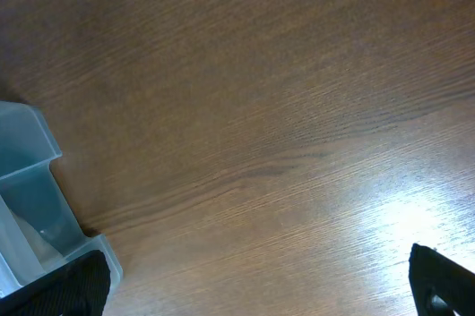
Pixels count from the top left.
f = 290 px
Operator: Please say distance from gripper finger tip until the container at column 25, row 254. Report lengths in centimetres.
Robot: 23.1 cm
